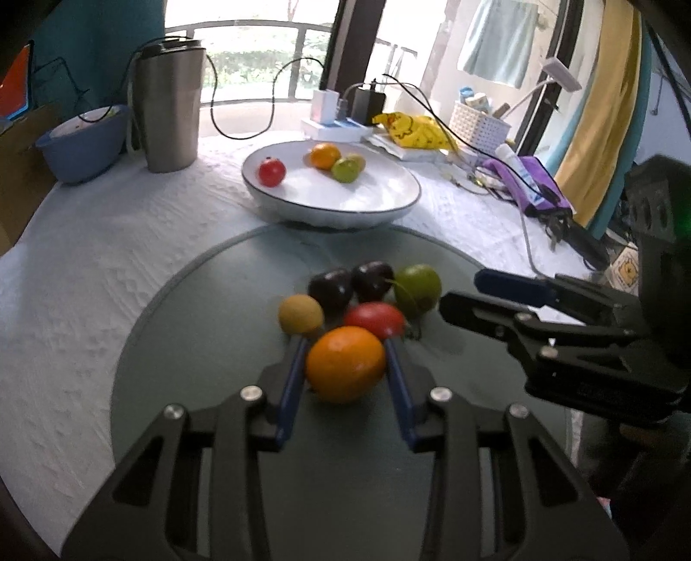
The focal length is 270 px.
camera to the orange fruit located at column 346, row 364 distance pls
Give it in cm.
10.1 centimeters
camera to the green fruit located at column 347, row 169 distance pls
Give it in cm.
25.7 centimeters
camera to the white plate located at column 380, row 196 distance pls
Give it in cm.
26.5 centimeters
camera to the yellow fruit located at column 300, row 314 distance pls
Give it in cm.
13.4 centimeters
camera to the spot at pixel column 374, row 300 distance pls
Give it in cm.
16.1 centimeters
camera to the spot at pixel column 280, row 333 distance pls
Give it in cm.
14.5 centimeters
